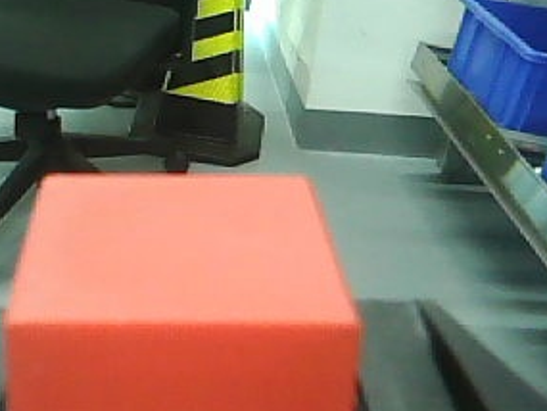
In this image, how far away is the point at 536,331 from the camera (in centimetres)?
186.6

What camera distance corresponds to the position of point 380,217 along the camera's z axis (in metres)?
2.165

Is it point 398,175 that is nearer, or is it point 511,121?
point 511,121

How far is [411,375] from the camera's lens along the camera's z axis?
10.0 cm

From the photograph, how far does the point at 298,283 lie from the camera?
0.091 metres

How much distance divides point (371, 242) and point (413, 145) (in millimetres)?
439

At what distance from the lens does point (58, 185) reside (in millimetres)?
104

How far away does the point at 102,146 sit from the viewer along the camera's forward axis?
213.0 centimetres

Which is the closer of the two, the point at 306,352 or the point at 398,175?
the point at 306,352

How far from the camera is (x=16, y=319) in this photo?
8.3 centimetres

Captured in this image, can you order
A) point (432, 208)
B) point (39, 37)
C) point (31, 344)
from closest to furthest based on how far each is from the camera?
point (31, 344)
point (39, 37)
point (432, 208)

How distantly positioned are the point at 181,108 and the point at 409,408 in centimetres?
217.9

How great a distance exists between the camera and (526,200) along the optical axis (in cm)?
159.5

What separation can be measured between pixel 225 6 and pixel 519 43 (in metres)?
0.712

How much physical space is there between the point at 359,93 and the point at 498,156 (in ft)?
2.207

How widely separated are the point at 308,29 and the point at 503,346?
3.055 ft

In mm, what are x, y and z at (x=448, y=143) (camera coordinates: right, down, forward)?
(419, -154, 2349)

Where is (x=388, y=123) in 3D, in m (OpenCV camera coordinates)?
(0.283, -0.203, 2.380)

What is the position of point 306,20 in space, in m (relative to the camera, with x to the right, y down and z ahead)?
(0.085, -0.467, 2.382)

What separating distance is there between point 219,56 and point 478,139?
0.671 metres

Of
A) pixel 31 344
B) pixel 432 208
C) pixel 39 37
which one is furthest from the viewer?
pixel 432 208

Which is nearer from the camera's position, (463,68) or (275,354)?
(275,354)

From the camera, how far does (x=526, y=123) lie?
1739 millimetres
